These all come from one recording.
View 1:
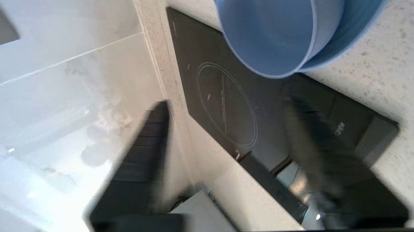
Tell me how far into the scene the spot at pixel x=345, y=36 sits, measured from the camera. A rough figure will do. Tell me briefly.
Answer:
About 0.17 m from the camera.
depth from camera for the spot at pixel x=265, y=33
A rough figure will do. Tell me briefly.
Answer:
About 0.24 m from the camera.
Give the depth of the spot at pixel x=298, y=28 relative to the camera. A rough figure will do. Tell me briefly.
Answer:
0.22 m from the camera.
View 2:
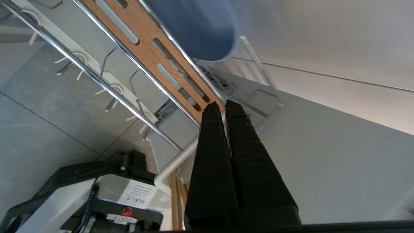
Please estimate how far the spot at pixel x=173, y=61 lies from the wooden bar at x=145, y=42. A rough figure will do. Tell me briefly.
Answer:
Looks like 0.04 m.
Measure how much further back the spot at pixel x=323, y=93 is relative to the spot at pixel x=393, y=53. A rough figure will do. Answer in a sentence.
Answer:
It's 0.19 m farther away.
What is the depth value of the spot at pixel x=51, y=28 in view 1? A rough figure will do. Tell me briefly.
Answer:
Depth: 0.42 m.
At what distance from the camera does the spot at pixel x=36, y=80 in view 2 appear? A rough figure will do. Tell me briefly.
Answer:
Maybe 0.65 m.
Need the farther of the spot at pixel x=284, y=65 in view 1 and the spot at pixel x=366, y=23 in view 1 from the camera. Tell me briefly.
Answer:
The spot at pixel x=284, y=65 in view 1, by depth.
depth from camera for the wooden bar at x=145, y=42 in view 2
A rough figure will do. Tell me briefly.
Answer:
Around 0.25 m.
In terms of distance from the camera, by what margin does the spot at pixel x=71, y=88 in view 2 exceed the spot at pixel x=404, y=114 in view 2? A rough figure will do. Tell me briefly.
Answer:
by 0.38 m
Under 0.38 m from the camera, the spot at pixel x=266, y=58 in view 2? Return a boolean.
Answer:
false
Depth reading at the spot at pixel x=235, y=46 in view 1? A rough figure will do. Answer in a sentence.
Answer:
Its depth is about 0.24 m.
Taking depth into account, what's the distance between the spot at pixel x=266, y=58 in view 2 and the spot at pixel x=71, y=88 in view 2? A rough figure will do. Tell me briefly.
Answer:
roughly 0.62 m
